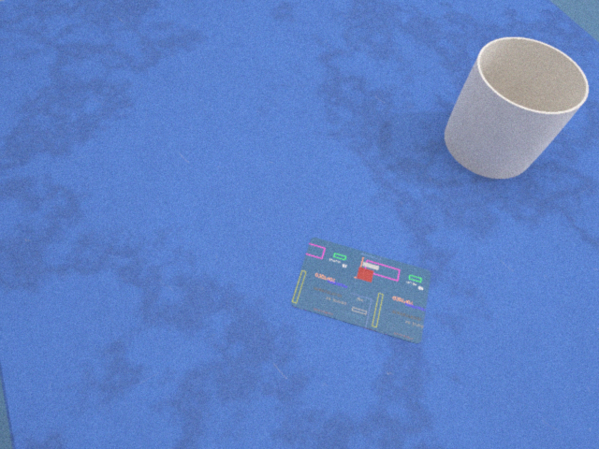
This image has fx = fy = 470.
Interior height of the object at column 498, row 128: 3 inches
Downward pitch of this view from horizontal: 58°
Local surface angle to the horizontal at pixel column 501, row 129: 89°
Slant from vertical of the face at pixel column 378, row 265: 90°
